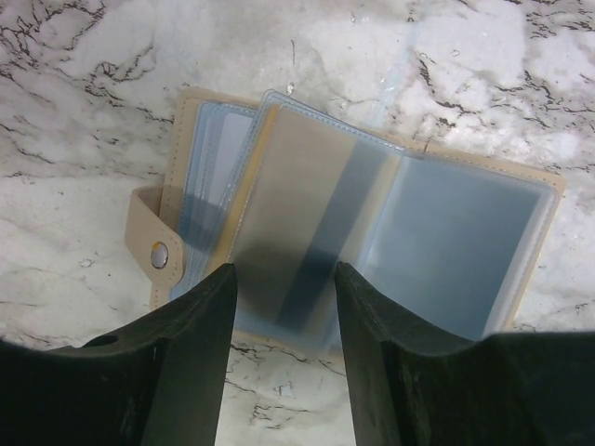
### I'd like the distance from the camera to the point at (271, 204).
145 mm

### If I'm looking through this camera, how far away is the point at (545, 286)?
155 mm

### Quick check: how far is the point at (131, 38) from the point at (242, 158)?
68 mm

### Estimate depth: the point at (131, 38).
148 mm

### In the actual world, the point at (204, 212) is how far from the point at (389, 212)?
75 mm

